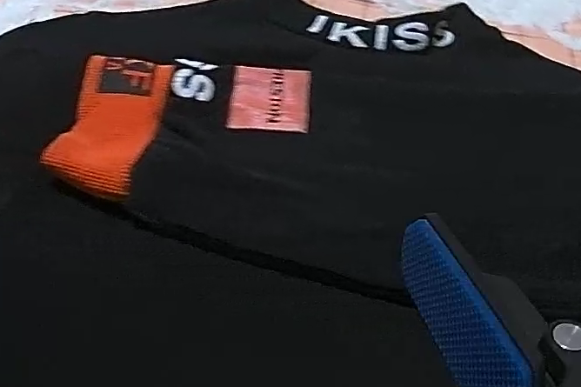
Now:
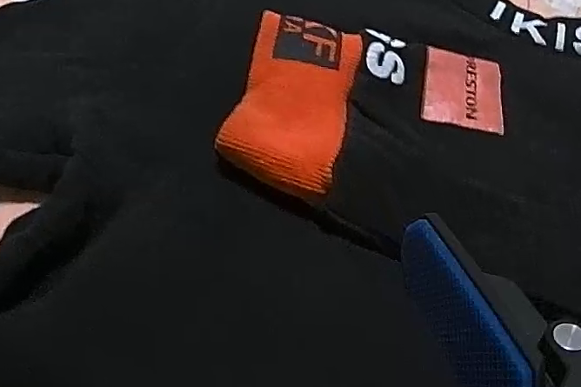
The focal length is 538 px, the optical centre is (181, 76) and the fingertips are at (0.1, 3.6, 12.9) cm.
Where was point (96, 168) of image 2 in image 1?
out of view
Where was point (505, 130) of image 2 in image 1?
[310, 128]
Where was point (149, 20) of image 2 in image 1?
[7, 74]
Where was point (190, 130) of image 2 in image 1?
[29, 155]
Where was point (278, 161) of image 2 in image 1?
[90, 173]
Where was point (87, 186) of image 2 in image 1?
out of view
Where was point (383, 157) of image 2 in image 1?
[180, 163]
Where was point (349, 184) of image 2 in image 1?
[148, 187]
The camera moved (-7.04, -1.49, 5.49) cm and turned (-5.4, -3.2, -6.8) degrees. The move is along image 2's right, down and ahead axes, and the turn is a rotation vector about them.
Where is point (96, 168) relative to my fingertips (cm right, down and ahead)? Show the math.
In image 1: out of view, so can't triangulate
Depth by eye ≈ 20.1 cm
Right of the camera = (x - centre x) * depth / focal length = (96 - 181) * 20.1 / 538 = -3.2 cm
Down from the camera = (y - centre y) * depth / focal length = (168 - 76) * 20.1 / 538 = 3.4 cm
From the fingertips = (right, down, depth) - fingertips = (-3.2, 3.4, 20.1) - (0.1, 3.6, 12.9) = (-3.3, -0.2, 7.2) cm
Would closing now pinch that exact spot? no
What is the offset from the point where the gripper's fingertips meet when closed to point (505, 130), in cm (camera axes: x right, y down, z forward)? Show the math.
In image 1: (310, 128)
Lens distortion: too large to triangulate
Depth by eye ≈ 21.1 cm
Right of the camera ≈ 14.7 cm
Down from the camera ≈ 2.5 cm
From the fingertips = (right, down, depth) - fingertips = (14.7, 2.5, 21.1) - (0.1, 3.6, 12.9) = (14.6, -1.1, 8.2) cm
Would closing now pinch that exact spot? no
